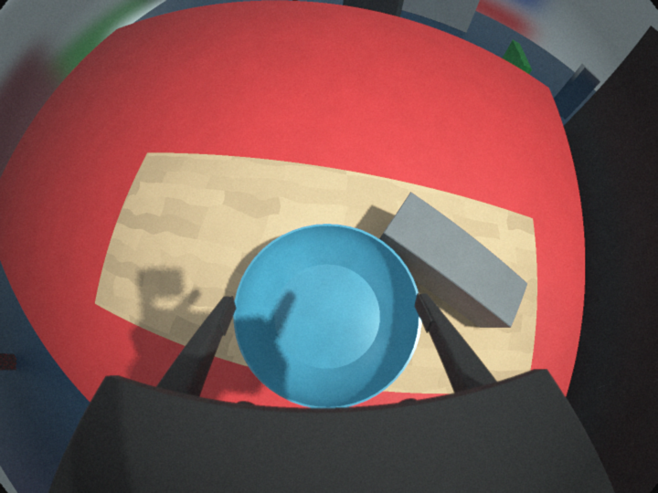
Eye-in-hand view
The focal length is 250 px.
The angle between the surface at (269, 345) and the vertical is 42°.
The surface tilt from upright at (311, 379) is 42°.
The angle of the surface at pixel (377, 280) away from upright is 44°.
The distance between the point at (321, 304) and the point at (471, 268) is 141 millimeters.
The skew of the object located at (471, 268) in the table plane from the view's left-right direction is 36°.
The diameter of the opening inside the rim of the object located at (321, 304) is 149 millimeters.
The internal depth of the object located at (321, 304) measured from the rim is 40 millimeters.
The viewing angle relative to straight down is 16°.
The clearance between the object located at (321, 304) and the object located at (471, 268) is 4 millimeters.
